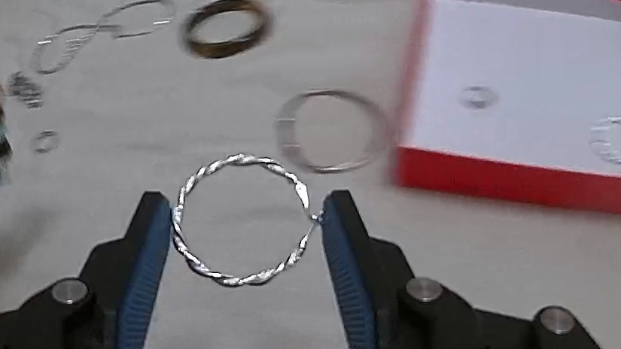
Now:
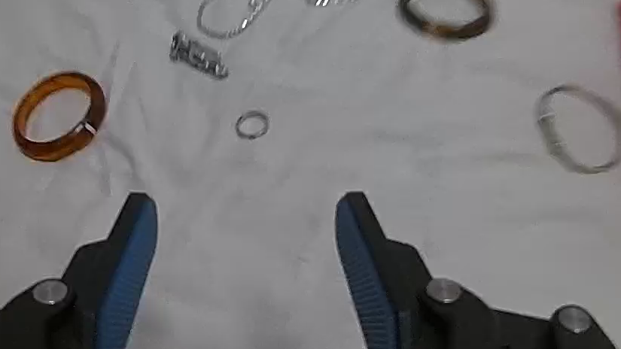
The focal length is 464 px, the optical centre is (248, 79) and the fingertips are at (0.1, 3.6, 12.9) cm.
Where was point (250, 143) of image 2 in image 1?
[41, 157]
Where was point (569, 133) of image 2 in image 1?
[308, 136]
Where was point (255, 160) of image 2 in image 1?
[42, 171]
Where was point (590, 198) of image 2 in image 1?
[315, 199]
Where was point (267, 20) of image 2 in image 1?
[82, 56]
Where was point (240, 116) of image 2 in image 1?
[39, 136]
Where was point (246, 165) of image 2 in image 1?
[35, 176]
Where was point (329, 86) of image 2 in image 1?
[106, 107]
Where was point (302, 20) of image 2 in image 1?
[107, 53]
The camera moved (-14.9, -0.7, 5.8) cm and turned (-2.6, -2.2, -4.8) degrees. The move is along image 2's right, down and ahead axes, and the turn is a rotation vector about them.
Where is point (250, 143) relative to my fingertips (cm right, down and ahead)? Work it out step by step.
Match in image 1: (41, 157)
Lens distortion: too large to triangulate
Depth ≈ 27.2 cm
Right of the camera = (x - centre x) · depth / focal length = (250 - 248) · 27.2 / 464 = 0.1 cm
Down from the camera = (y - centre y) · depth / focal length = (143 - 79) · 27.2 / 464 = 3.8 cm
Offset = (right, down, depth) - fingertips = (0.1, 3.8, 27.2) - (0.1, 3.6, 12.9) = (0.0, 0.2, 14.3) cm
Is that point where the fingertips would close? no
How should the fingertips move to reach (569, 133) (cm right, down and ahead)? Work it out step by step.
Match in image 1: (308, 136)
Lens distortion: too large to triangulate
Depth ≈ 23.3 cm
Right of the camera ≈ 19.7 cm
Down from the camera ≈ 3.3 cm
Offset = (right, down, depth) - fingertips = (19.7, 3.3, 23.3) - (0.1, 3.6, 12.9) = (19.6, -0.3, 10.4) cm
Is that point where the fingertips would close? no
